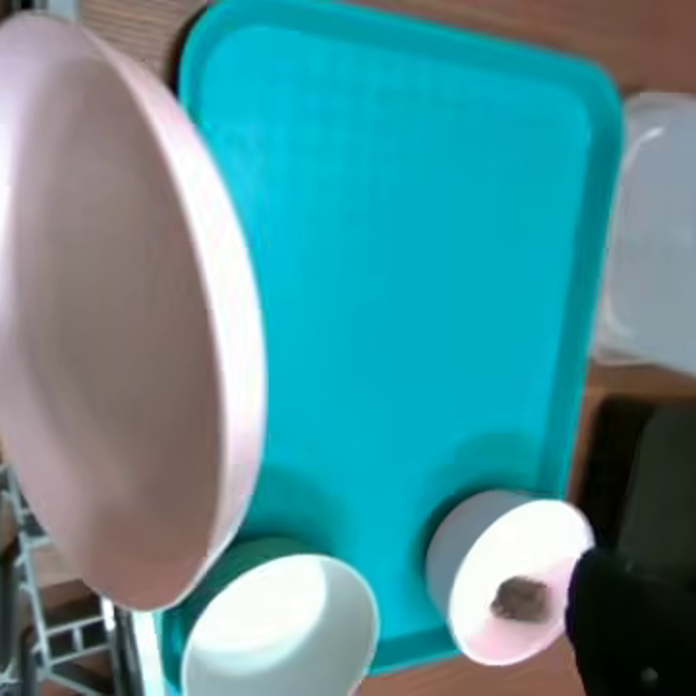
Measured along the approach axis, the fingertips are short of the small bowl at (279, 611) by 21.8 cm.
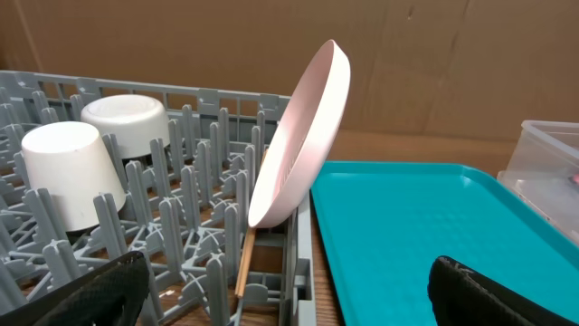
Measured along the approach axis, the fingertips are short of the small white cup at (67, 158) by 14.8 cm.
